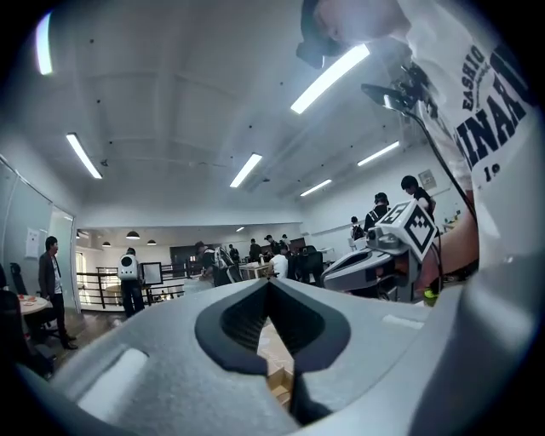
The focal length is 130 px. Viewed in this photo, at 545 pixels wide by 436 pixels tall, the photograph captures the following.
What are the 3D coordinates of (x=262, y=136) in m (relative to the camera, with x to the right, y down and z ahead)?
(-0.179, -1.823, 2.667)

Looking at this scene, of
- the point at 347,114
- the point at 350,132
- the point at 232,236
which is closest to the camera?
the point at 347,114

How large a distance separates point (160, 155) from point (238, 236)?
14.489 feet

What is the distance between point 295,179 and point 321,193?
66.72 inches

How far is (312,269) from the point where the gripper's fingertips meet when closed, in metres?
2.29

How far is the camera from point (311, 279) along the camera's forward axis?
6.888 feet

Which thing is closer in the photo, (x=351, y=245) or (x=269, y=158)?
(x=269, y=158)

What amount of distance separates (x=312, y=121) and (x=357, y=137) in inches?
59.02

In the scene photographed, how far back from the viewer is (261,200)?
4.94 meters

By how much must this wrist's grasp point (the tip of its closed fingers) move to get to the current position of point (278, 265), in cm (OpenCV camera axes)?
(15.0, 98.4, 249.5)

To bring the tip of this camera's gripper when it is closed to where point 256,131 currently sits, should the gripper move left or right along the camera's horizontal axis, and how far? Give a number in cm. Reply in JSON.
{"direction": "left", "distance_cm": 31.0}

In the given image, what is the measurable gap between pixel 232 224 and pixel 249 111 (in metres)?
3.12

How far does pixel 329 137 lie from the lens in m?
2.81

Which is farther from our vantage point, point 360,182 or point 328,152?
point 360,182

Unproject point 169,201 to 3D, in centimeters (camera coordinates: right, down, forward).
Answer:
(-276.6, -40.4, 296.8)

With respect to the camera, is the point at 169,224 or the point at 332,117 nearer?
the point at 332,117

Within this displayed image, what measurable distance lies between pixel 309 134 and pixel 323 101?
830 mm

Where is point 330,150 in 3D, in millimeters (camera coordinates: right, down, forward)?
(1718, -1883, 3239)

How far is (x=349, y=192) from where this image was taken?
448.6 centimetres

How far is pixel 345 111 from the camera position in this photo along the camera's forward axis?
2.07 m

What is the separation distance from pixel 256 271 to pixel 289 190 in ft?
10.99

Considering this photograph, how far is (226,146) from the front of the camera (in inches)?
107.91

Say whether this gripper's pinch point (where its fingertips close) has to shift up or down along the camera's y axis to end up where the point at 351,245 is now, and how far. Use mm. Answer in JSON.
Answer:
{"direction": "down", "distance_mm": 956}

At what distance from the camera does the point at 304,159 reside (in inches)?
139.67

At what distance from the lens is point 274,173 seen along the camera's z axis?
13.116 feet

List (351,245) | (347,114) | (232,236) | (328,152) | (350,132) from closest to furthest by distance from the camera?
(347,114) < (350,132) < (328,152) < (351,245) < (232,236)

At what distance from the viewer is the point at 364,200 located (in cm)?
408.7
